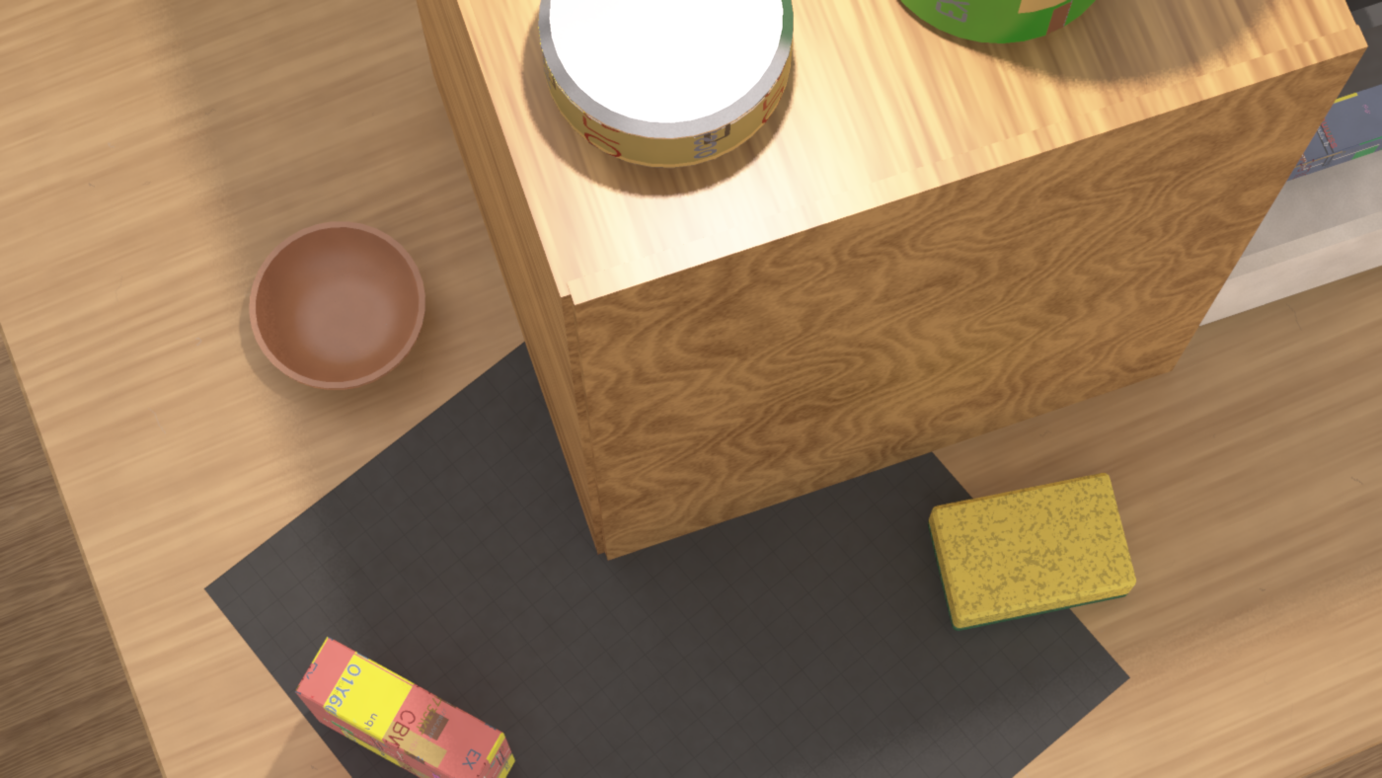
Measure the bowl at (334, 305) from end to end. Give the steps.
Physical size ≈ 8.3 cm
Endpoints: (250, 305), (424, 305)
Apparent size = 424 - 250 = 174 px
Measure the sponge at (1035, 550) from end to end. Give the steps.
Physical size ≈ 8.8 cm
Endpoints: (939, 570), (1123, 532)
Apparent size = √((1123 - 939)² + (570 - 532)²) = 188 px
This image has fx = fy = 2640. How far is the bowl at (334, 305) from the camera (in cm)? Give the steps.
Depth = focal length × physical size / apparent size = 2640 × 8.3 / 174 = 125.9 cm
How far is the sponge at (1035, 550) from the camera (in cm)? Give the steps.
Depth = focal length × physical size / apparent size = 2640 × 8.8 / 188 = 123.6 cm
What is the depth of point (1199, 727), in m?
1.226
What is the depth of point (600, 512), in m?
1.168
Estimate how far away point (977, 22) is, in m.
0.888
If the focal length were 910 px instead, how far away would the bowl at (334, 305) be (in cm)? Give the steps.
Depth = focal length × physical size / apparent size = 910 × 8.3 / 174 = 43.4 cm
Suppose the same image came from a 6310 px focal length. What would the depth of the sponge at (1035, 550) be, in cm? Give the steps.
Depth = focal length × physical size / apparent size = 6310 × 8.8 / 188 = 295.4 cm
